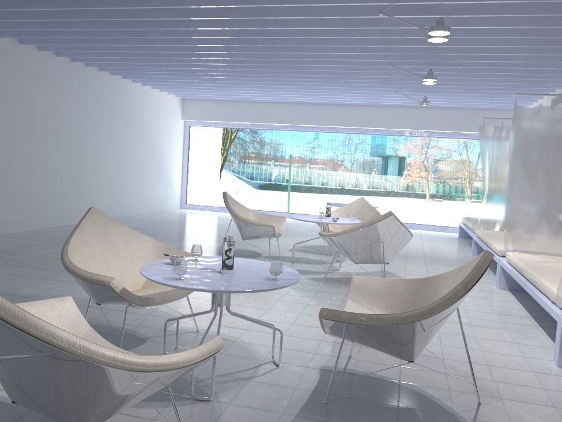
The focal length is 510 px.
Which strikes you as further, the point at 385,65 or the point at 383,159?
the point at 383,159

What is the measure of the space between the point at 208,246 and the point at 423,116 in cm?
563

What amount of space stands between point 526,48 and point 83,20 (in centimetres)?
479

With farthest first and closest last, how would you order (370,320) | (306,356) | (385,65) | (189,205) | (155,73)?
(189,205), (155,73), (385,65), (306,356), (370,320)

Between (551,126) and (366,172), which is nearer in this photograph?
(551,126)

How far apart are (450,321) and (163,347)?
220cm

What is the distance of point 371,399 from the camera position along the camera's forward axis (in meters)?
2.49

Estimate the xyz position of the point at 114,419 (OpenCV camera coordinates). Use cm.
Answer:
(-69, 87, 213)

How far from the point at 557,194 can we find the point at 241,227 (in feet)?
10.8

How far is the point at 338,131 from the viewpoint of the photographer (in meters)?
10.7

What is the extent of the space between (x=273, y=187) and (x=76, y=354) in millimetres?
11455

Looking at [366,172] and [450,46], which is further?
[366,172]

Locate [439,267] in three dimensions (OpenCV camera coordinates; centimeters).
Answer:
(193, 69, 624)

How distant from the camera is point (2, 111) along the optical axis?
6.41m

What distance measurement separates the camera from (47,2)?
15.9 ft

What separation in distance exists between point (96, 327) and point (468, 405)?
2.24 meters

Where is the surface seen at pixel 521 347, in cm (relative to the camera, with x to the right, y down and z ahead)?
(160, 91, 341)

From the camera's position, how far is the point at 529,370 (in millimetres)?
3004

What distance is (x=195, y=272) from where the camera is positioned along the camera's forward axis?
8.45 ft

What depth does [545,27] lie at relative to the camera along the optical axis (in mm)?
4781

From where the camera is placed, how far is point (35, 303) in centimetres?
210

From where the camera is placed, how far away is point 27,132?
6.86 m

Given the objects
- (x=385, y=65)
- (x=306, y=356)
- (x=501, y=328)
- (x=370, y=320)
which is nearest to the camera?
(x=370, y=320)
